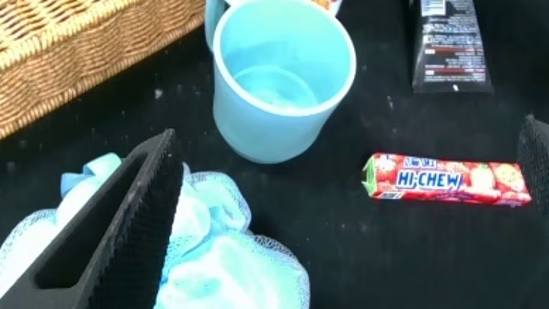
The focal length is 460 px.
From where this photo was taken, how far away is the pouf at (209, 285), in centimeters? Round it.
20 cm
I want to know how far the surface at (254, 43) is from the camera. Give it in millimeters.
289 mm
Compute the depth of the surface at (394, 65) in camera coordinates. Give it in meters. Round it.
0.37 m
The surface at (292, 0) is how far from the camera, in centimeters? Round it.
26 cm
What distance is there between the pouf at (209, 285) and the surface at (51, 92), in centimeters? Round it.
18 cm
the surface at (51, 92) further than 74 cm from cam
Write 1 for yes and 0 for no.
0
